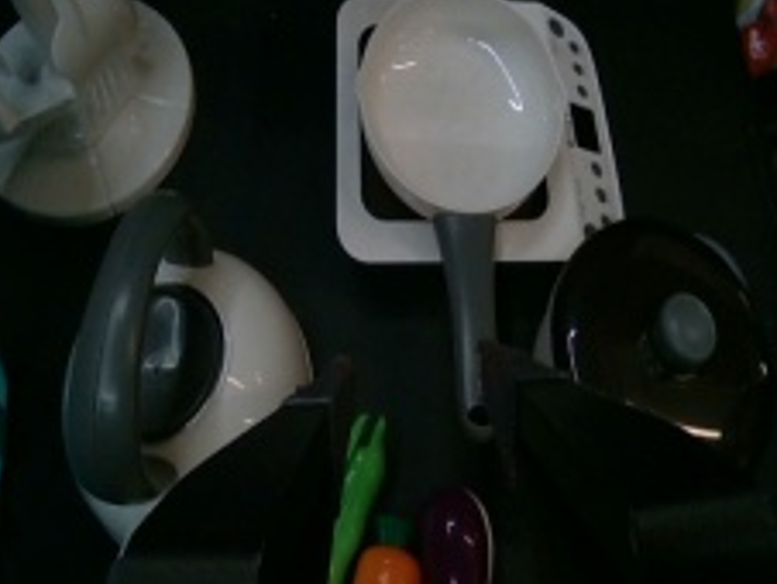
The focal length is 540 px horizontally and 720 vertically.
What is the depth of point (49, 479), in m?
0.272
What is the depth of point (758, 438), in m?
0.257
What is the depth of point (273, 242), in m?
0.326
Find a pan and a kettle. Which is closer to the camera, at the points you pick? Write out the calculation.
Pan: pixel (462, 101), depth ≈ 32.5 cm
Kettle: pixel (180, 348), depth ≈ 22.7 cm
Depths: 22.7 < 32.5
Closer: kettle
